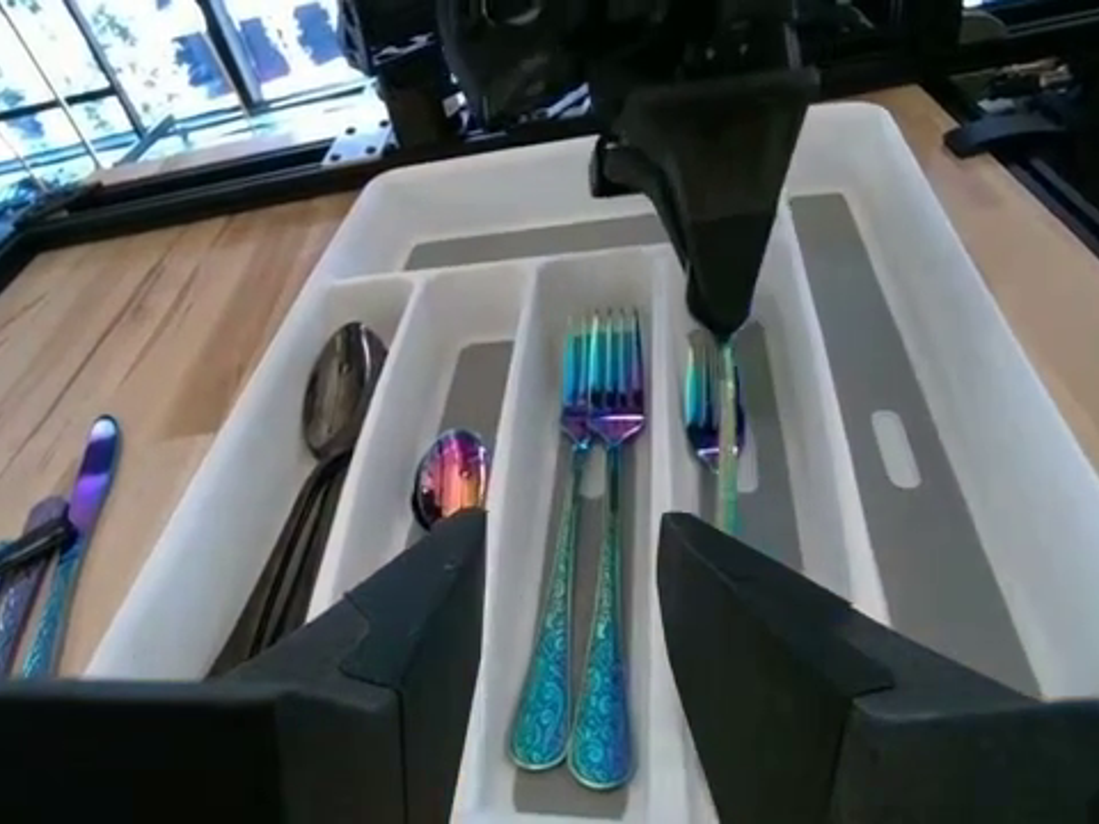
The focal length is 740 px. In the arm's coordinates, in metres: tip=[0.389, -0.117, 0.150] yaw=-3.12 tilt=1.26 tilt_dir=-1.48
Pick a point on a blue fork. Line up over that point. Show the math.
Blue fork: pixel (541, 717)
Where the gripper would land: below the picture
Offset right in the picture ≈ -0.030 m
Offset up in the picture ≈ 0.053 m
Picture right, in the arm's axes = (cos(yaw), sin(yaw)) = (cos(-3.12), sin(-3.12)) = (-1.000, -0.022)
Picture up, in the arm's axes = (-sin(yaw), cos(yaw)) = (0.022, -1.000)
Move = offset right × picture right + offset up × picture up = -0.030 × (-1.000, -0.022) + 0.053 × (0.022, -1.000) = (0.031, -0.052) m
Goal = tip + move = (0.389, -0.117) + (0.031, -0.052) = (0.420, -0.169) m
Length of the move = √(0.031² + (-0.052)²) = 0.061 m
Lined up before moving (within 0.02 m)? 0.061 ≥ 0.02, so no
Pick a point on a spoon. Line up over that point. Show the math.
Spoon: pixel (449, 481)
Where the gripper would land: below the picture
Offset right in the picture ≈ -0.062 m
Offset up in the picture ≈ 0.151 m
Picture right, in the arm's axes = (cos(yaw), sin(yaw)) = (cos(-3.12), sin(-3.12)) = (-1.000, -0.022)
Picture up, in the arm's axes = (-sin(yaw), cos(yaw)) = (0.022, -1.000)
Move = offset right × picture right + offset up × picture up = -0.062 × (-1.000, -0.022) + 0.151 × (0.022, -1.000) = (0.065, -0.150) m
Goal = tip + move = (0.389, -0.117) + (0.065, -0.150) = (0.454, -0.267) m
Length of the move = √(0.065² + (-0.150)²) = 0.163 m
Lined up before moving (within 0.02 m)? 0.163 ≥ 0.02, so no
